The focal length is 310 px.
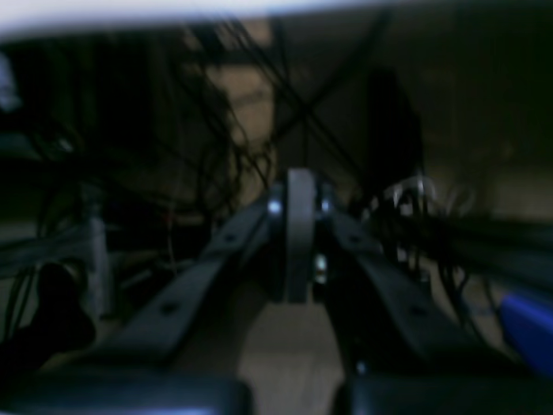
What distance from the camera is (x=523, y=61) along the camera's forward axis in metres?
0.70

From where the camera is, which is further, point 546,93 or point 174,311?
point 546,93

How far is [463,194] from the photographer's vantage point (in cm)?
74.8

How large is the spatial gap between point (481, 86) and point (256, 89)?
1.772 ft

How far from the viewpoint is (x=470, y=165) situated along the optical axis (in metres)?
0.74

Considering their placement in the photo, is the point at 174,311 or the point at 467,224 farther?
the point at 467,224

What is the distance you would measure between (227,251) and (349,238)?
3.3 cm

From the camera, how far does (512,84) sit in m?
0.71

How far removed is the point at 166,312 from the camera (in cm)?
6.2

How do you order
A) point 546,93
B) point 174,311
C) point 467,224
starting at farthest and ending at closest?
point 546,93, point 467,224, point 174,311

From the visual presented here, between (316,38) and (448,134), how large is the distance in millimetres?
396

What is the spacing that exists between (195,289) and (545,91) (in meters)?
0.96

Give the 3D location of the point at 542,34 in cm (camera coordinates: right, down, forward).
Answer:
(62.4, -40.7, 69.5)

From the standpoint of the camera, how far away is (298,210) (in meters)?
0.10

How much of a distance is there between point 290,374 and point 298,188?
88.8 cm

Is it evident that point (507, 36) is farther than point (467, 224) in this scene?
Yes

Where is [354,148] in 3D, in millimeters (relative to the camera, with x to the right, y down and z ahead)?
(192, -144, 758)

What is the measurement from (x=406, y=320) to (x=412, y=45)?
848mm

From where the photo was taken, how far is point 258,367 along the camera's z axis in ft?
2.86

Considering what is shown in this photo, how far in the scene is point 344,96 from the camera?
757 millimetres

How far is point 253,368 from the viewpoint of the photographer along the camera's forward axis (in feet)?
2.87

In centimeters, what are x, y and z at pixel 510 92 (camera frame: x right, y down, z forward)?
(55.8, -27.5, 71.5)

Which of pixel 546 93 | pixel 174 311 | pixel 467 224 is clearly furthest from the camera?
pixel 546 93
